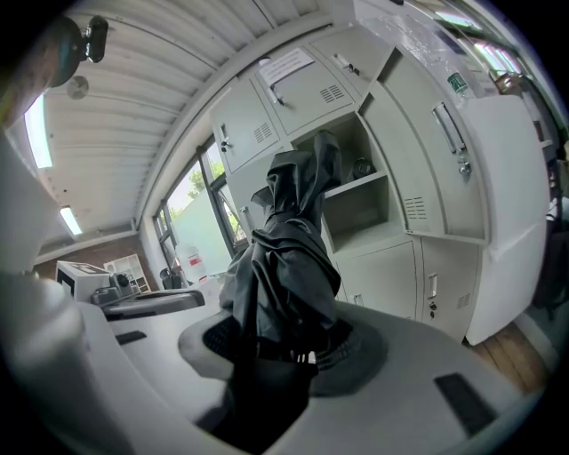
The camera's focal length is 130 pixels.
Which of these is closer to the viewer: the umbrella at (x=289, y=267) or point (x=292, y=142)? The umbrella at (x=289, y=267)
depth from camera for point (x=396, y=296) 36.3 centimeters
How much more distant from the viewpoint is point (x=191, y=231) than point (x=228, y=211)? 38.0 centimeters
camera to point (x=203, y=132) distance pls 136.3 centimeters
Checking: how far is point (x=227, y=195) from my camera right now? 155.0 centimeters
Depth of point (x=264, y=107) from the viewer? 42.5 centimeters
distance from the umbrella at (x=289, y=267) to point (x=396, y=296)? 53.3 centimeters
